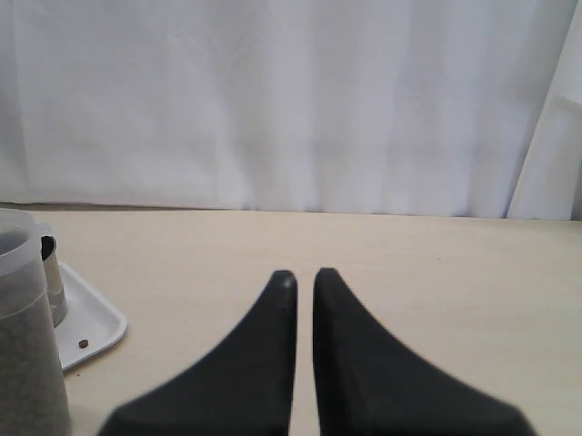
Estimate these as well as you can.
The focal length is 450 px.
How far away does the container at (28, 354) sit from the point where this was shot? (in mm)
280

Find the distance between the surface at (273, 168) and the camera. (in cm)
68.7

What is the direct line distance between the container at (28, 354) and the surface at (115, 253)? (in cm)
30.2

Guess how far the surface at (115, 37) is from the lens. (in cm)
60.0

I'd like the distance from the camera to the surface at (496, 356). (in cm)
42.9

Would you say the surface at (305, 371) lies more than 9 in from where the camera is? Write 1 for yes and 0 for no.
1

